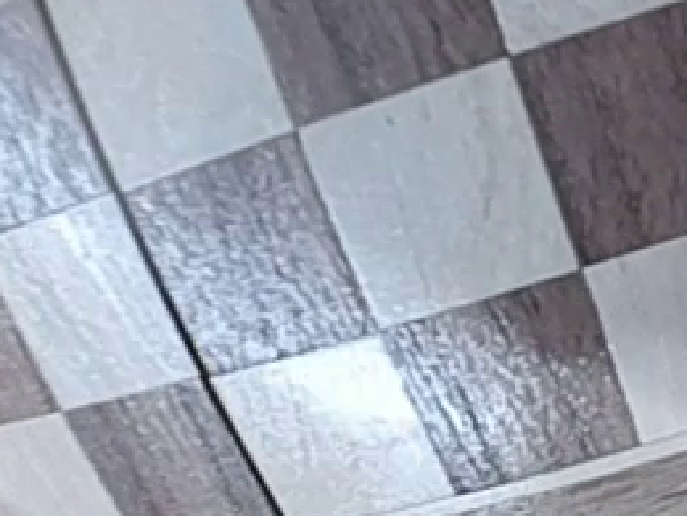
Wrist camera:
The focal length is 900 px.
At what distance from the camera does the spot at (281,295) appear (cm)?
12.8 cm.
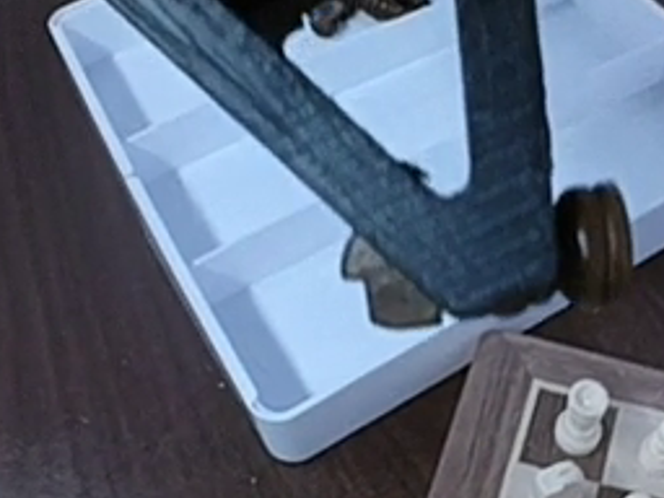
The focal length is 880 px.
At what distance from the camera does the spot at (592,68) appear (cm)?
43.8 cm.
